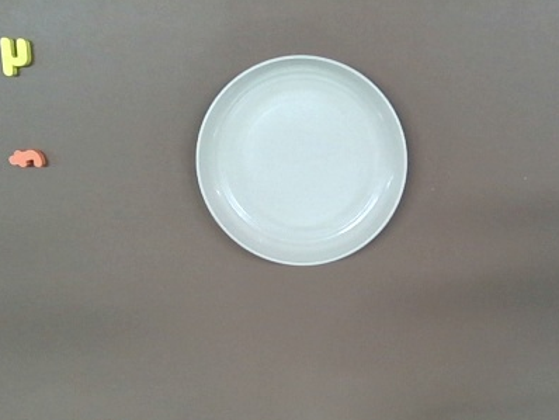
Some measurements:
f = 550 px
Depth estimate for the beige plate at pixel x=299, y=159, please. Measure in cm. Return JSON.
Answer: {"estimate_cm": 53.4}
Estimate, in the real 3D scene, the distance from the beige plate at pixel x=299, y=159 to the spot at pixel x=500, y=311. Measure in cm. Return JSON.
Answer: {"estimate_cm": 26.7}
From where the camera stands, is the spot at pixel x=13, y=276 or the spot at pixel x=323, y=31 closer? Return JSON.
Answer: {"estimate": "spot at pixel x=323, y=31"}
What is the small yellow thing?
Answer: a yellow toy piece with prongs
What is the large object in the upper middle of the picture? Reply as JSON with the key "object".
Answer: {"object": "plate"}
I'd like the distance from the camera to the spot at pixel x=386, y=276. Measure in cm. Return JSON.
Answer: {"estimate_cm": 55.7}
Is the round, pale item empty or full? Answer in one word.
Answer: empty
